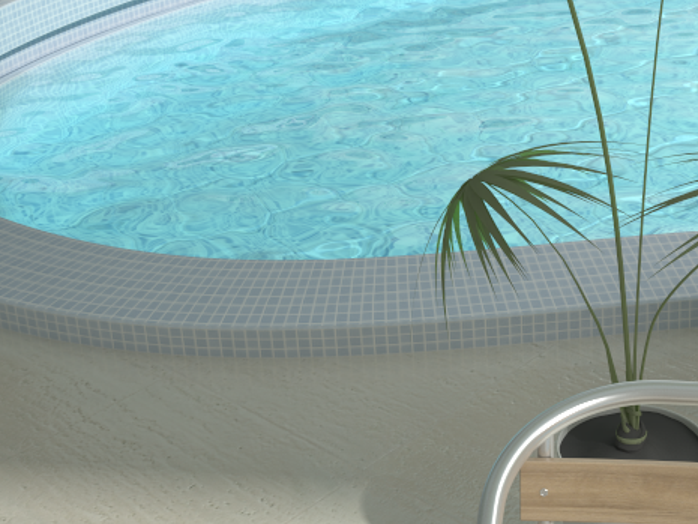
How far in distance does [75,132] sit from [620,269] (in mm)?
3732

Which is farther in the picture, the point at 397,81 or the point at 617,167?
the point at 397,81

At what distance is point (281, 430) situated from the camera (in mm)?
2871

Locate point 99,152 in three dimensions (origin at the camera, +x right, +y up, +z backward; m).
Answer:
(-0.96, 0.42, -5.16)

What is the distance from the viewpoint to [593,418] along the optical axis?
2.26 metres

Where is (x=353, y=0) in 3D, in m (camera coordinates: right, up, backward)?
(0.02, 1.37, -6.89)

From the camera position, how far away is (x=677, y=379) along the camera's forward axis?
115 inches

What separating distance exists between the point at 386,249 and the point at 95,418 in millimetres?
1447

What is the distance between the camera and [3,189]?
4.89 m

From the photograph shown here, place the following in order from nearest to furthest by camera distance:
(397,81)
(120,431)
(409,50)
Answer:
(120,431) < (397,81) < (409,50)

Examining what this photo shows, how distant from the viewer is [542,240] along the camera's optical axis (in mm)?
4170

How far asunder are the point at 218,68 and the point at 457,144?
1517 mm

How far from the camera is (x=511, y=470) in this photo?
4.92ft

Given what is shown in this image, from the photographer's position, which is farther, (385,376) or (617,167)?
(617,167)

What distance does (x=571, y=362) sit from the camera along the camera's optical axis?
3.02m

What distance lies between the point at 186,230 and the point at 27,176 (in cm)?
88

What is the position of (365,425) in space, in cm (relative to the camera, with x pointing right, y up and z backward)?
(4, -34, -286)

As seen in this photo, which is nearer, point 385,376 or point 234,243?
point 385,376

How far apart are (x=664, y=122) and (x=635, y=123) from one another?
109 mm

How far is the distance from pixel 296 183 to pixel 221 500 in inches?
86.4

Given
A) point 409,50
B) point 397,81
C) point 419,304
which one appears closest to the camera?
point 419,304

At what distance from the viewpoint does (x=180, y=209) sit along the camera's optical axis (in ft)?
15.1

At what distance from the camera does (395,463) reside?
2731 millimetres
